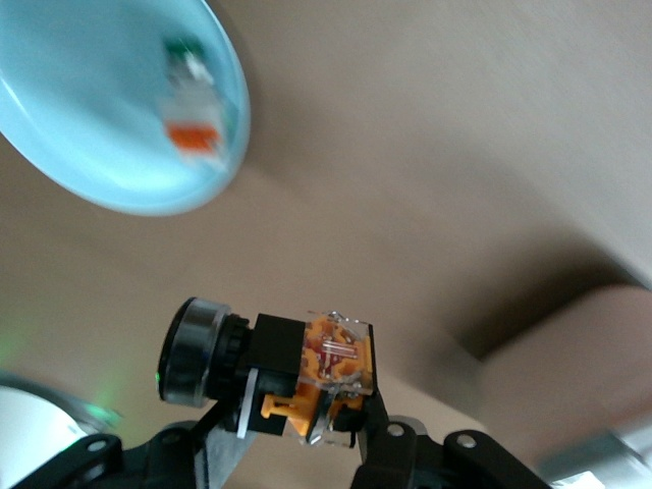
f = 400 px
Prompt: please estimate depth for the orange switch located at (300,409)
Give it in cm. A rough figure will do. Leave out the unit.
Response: 12

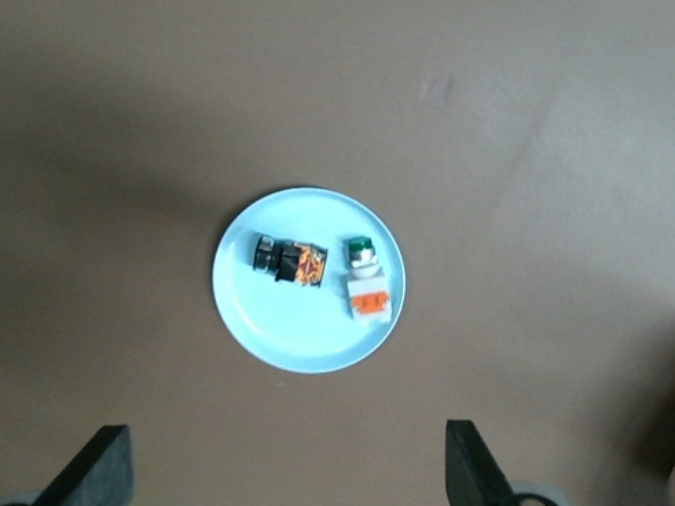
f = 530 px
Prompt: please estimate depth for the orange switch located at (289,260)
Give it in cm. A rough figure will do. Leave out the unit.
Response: 49

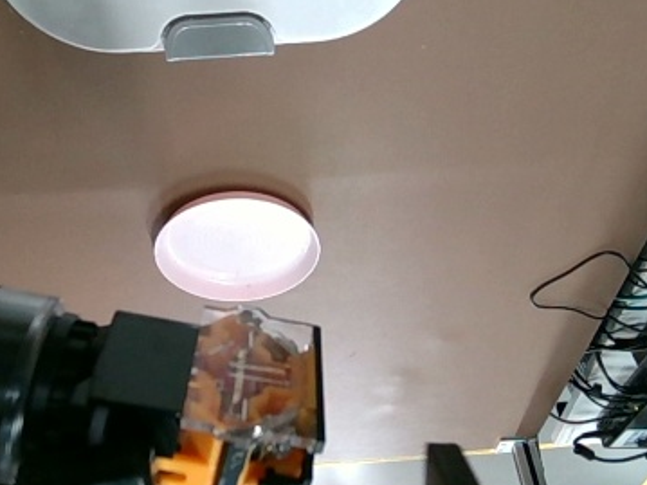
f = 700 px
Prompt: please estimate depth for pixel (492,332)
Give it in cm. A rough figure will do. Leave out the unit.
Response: 101

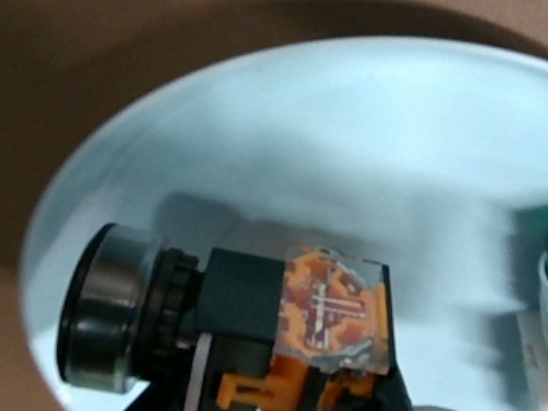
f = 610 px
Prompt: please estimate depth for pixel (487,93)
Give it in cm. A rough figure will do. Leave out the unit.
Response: 12

